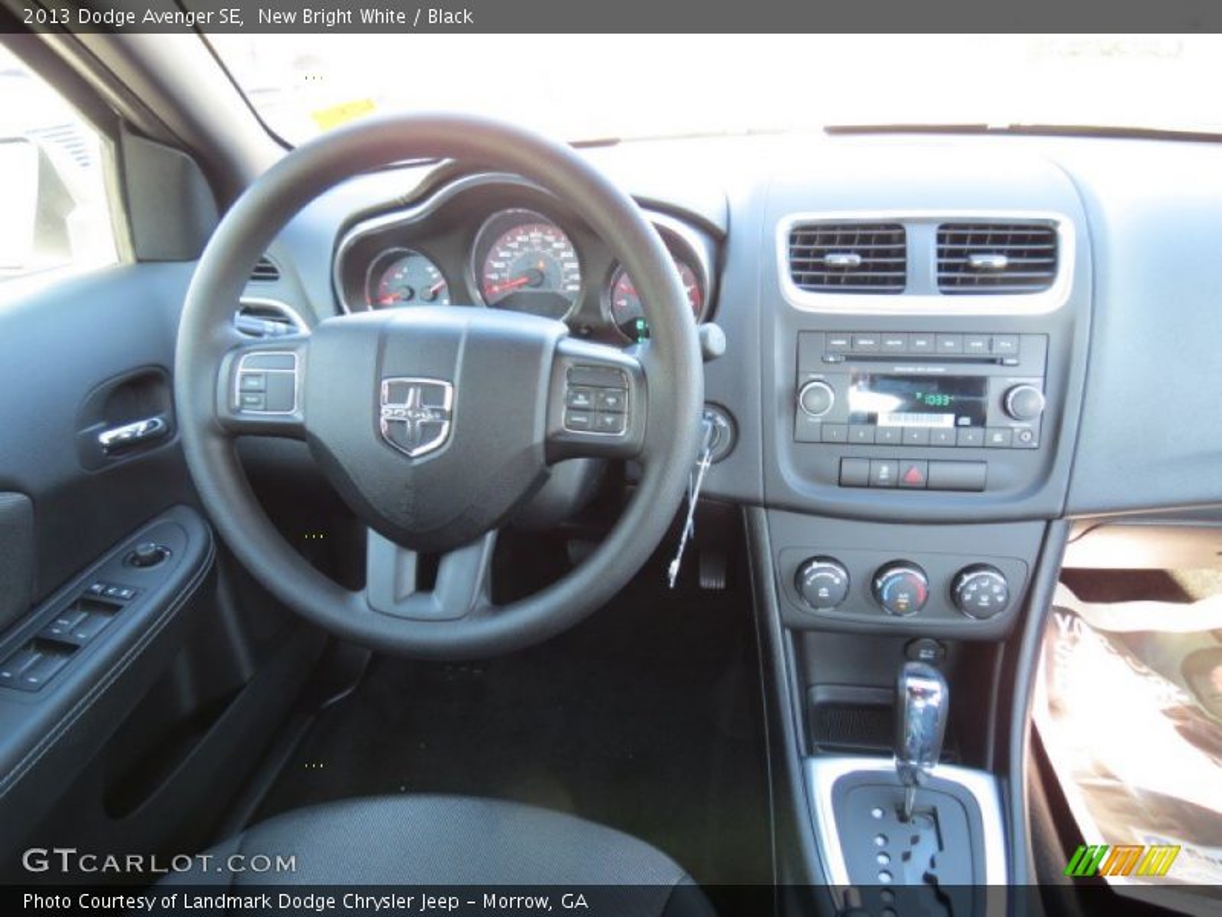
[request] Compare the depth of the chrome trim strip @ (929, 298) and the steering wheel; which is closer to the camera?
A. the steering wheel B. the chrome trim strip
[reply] A
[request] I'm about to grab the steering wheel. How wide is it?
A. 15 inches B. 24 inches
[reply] A
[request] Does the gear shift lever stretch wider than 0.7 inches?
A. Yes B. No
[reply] A
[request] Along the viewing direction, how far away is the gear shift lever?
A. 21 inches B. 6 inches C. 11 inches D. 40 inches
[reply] D
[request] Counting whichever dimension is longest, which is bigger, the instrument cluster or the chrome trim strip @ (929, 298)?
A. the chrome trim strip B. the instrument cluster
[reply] B
